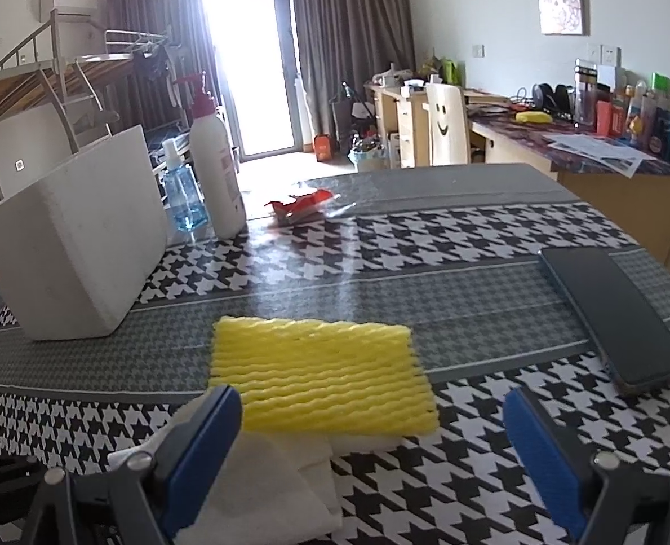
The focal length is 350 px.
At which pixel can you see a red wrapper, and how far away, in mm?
[303,205], 397 mm

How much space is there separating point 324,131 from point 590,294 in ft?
11.959

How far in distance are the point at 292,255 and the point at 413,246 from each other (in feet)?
0.392

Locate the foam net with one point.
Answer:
(320, 377)

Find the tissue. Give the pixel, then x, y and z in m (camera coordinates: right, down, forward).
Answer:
[263, 496], at (-0.034, 0.096, 0.126)

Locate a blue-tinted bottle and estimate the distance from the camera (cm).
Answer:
(181, 196), 43.0 cm

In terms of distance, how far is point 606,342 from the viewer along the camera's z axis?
0.567 feet

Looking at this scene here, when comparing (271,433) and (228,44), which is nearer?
(271,433)

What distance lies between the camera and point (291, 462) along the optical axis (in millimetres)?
137

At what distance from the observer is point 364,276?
0.974ft

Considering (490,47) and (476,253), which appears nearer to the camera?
(476,253)

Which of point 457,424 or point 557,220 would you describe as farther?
point 557,220

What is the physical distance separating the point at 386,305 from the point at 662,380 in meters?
0.212

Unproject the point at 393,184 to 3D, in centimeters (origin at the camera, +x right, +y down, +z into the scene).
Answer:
(8.1, -12.5, 47.4)

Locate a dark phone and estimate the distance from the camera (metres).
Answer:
(616,320), 0.185 metres

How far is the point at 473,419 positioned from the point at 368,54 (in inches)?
151.40

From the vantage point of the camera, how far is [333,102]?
3126mm

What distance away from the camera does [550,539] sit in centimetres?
10.0

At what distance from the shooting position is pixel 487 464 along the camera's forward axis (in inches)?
5.65

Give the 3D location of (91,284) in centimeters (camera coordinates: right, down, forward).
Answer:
(-22.1, 0.6, 25.5)

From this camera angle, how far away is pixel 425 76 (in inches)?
96.52

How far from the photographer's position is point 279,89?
347.0 cm

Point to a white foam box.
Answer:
[71,242]
